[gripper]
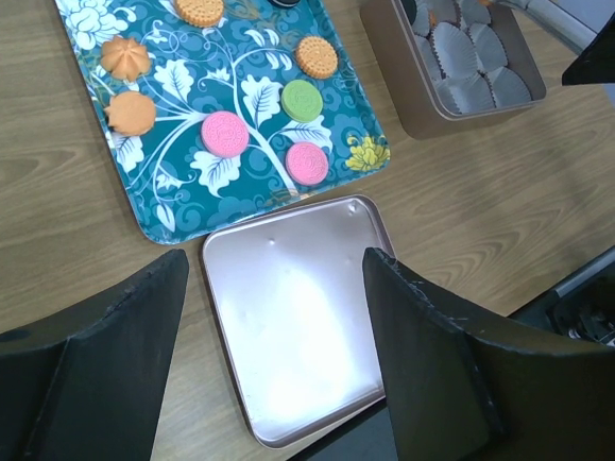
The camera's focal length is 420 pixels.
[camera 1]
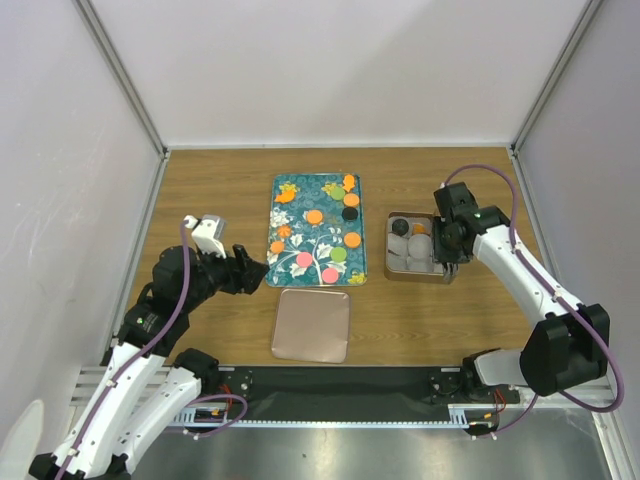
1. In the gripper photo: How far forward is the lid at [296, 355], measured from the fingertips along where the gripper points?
About 5.0 centimeters
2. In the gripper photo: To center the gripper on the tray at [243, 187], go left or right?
Left
